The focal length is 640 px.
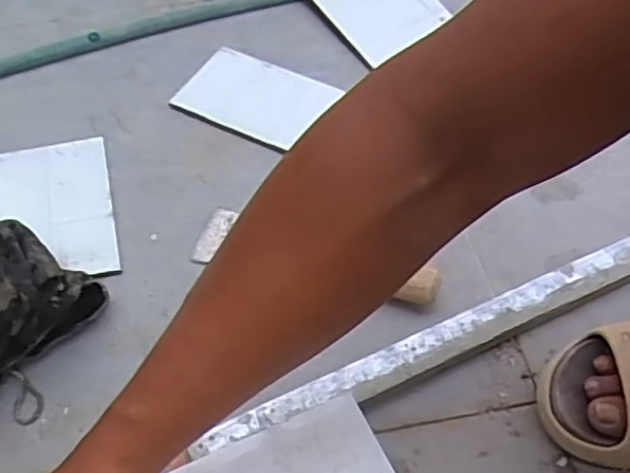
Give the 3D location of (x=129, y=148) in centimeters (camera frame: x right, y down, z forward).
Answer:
(-19.8, -9.0, 68.2)

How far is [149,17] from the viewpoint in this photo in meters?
0.80

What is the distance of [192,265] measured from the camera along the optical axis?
599 mm

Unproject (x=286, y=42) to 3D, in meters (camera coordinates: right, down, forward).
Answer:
(-0.036, -0.221, 0.784)

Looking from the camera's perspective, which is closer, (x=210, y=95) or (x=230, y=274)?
(x=230, y=274)

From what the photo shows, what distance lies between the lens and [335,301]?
312 millimetres

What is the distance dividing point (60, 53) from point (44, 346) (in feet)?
1.25

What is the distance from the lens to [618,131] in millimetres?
268

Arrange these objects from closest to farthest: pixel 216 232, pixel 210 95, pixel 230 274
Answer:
1. pixel 230 274
2. pixel 216 232
3. pixel 210 95

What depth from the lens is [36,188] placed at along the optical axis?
650mm

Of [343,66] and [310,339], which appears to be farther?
[343,66]

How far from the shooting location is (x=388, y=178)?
283mm

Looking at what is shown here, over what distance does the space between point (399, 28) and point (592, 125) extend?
589 millimetres

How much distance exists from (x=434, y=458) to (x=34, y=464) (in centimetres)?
31.9

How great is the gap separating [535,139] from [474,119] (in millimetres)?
25

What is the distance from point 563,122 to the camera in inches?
10.36

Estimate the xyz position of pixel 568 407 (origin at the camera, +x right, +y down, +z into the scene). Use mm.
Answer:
(193, 133, 494)

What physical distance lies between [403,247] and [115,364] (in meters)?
0.33

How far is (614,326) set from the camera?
1.722ft

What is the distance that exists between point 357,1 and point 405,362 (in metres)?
0.48

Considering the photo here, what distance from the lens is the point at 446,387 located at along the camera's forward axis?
1.781 ft

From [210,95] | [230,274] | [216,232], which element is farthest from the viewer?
[210,95]

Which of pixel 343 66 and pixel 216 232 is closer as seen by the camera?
pixel 216 232
